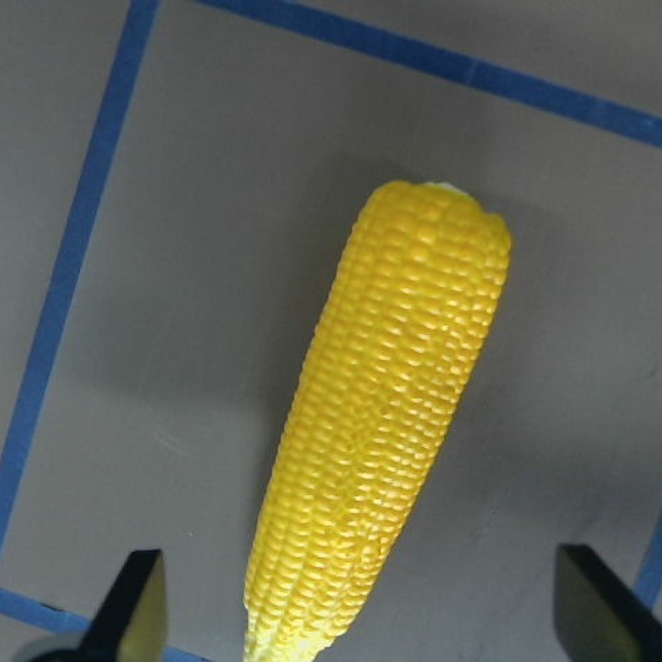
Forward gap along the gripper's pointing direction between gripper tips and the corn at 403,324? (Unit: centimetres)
3.2 cm
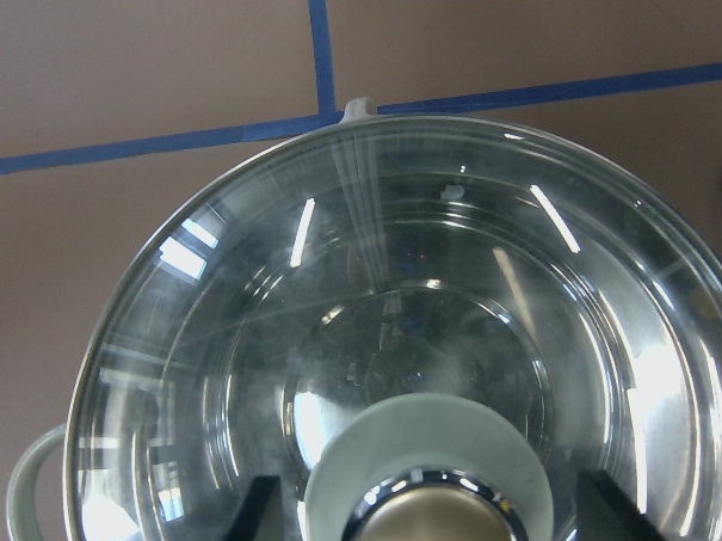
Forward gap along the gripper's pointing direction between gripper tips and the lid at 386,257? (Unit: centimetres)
10.4 cm
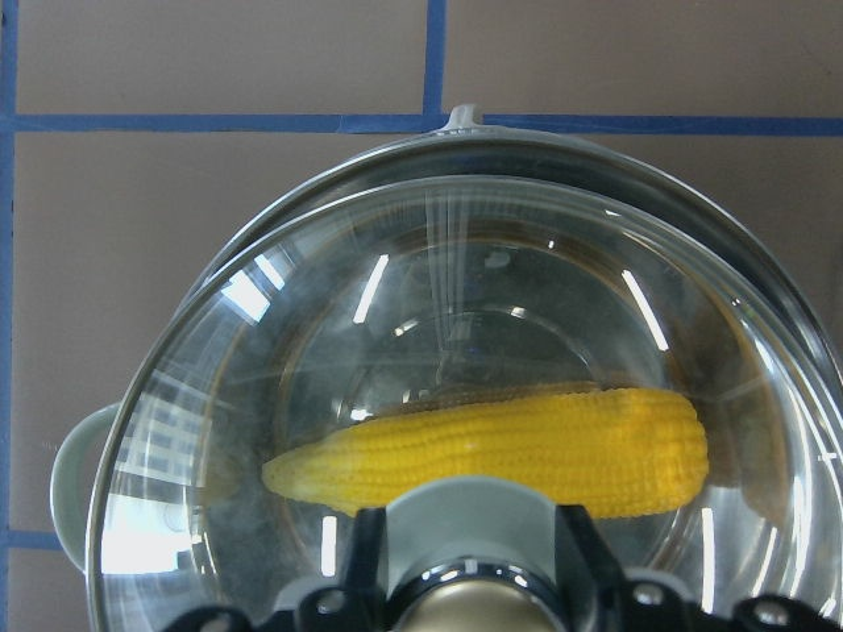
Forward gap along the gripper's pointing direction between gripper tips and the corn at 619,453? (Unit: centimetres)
7.1 cm
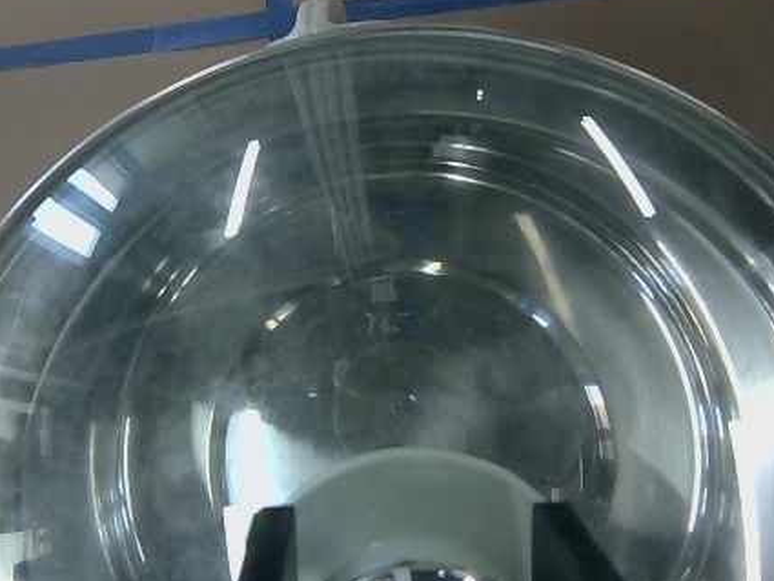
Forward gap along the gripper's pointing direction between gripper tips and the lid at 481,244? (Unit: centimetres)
11.4 cm
